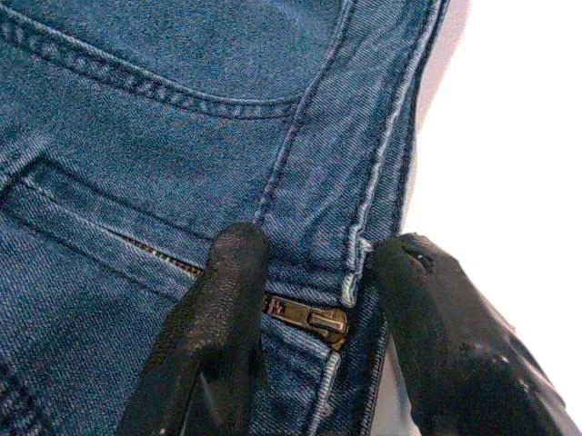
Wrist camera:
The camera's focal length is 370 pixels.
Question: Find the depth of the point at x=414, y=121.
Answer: 5.2 inches

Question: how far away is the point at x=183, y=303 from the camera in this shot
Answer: 2.7 inches

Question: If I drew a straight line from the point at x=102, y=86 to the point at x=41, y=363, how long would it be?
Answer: 3.4 inches

